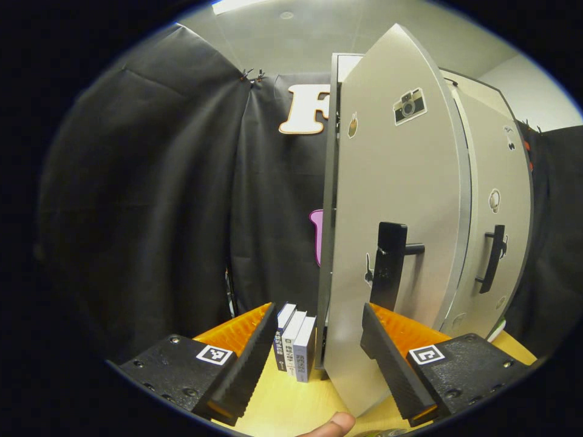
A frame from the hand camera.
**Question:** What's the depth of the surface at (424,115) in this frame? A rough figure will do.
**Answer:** approximately 0.12 m

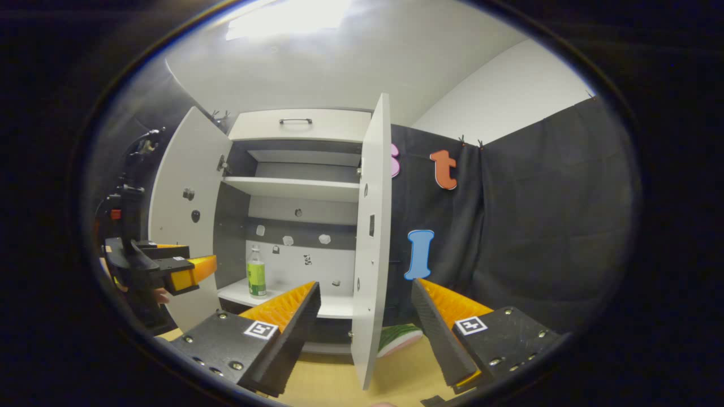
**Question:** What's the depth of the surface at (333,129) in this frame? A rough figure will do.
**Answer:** approximately 0.54 m

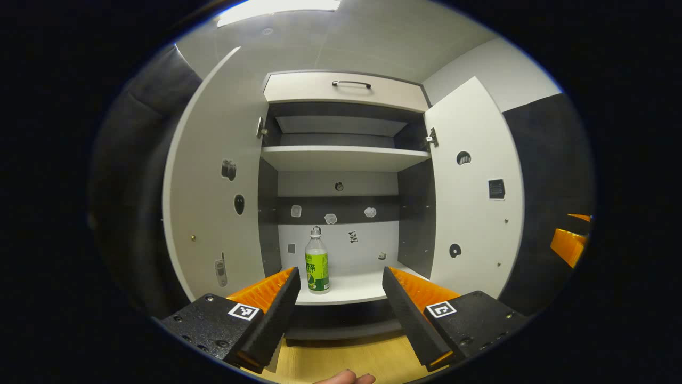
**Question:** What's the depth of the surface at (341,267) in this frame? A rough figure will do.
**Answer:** approximately 0.61 m

